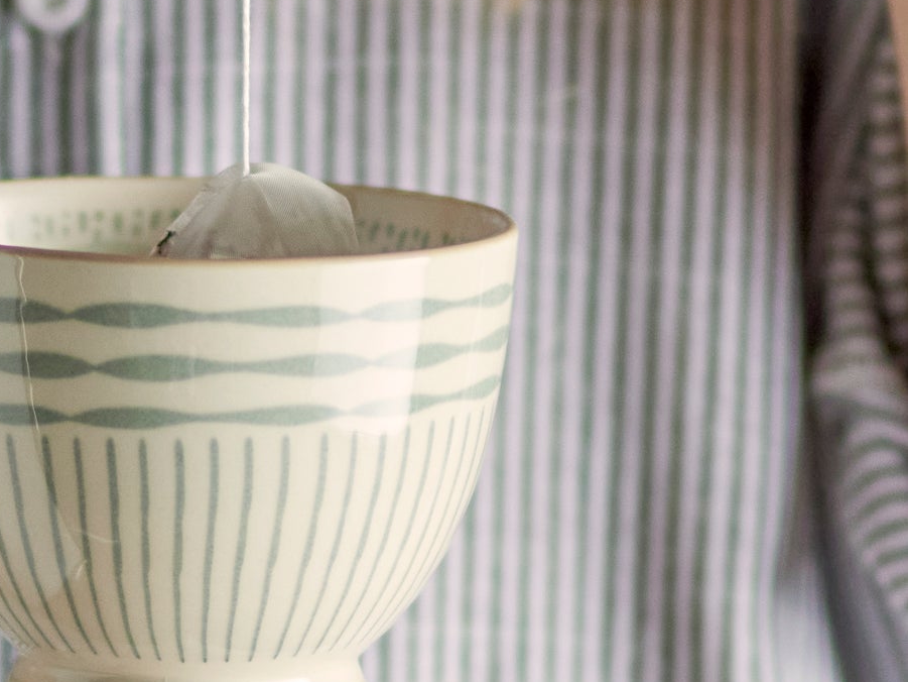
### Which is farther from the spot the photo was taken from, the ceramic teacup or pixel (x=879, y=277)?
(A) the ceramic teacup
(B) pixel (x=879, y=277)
B

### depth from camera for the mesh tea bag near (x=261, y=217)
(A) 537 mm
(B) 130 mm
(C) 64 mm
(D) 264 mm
A

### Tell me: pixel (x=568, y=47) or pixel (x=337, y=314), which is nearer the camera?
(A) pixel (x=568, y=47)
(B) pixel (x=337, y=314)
B

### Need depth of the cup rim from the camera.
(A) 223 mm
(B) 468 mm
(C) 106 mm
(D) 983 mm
B

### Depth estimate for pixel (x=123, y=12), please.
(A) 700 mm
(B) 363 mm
A

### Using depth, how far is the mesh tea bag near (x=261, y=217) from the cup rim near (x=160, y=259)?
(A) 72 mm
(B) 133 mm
A

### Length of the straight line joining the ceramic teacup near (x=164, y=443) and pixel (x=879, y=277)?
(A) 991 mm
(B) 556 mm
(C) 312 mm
C

